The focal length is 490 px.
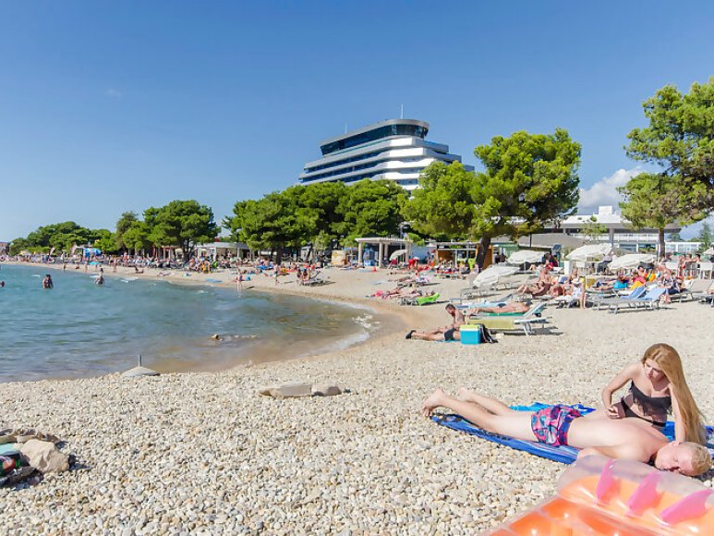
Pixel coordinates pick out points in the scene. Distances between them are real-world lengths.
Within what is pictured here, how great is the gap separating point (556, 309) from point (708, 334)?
18.4ft

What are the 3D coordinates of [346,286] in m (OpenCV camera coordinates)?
(-0.63, 1.10, 30.04)

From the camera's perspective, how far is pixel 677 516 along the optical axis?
7.49ft

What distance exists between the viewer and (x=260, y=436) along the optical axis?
15.0ft

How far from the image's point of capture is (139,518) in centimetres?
312

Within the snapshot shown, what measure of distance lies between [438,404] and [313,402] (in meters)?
1.57

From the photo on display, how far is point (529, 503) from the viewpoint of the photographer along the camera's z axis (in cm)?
329

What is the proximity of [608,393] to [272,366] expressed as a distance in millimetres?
6506

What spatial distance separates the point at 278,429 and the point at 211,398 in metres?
1.63

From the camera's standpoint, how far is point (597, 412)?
4.02 m

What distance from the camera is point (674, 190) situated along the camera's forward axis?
20.5m

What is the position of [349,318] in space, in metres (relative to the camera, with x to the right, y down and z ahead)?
(-0.28, 1.88, 18.30)

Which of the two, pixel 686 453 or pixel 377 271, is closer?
pixel 686 453

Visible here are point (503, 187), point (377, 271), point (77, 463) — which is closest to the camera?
point (77, 463)

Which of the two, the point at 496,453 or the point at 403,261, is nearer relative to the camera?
the point at 496,453

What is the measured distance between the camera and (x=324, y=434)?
15.1 ft

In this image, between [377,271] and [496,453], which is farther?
[377,271]

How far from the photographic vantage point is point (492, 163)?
92.7 ft

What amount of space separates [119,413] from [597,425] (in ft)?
15.7

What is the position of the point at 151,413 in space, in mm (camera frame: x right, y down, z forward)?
(-2303, 1626, 5411)

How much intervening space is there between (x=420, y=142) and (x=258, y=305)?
6327 cm

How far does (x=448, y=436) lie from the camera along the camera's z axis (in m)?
4.51

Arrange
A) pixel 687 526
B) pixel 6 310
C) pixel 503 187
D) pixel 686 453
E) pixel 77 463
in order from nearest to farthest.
pixel 687 526
pixel 686 453
pixel 77 463
pixel 6 310
pixel 503 187
